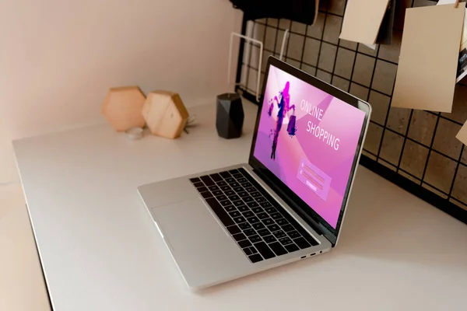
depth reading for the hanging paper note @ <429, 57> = 41.2 in
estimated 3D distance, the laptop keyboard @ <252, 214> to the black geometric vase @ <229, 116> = 11.6 in
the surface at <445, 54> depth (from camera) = 40.3 in
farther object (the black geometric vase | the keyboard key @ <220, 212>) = The black geometric vase
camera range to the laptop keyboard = 41.9 in
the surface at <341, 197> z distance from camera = 38.8 in
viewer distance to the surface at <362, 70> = 47.7 in
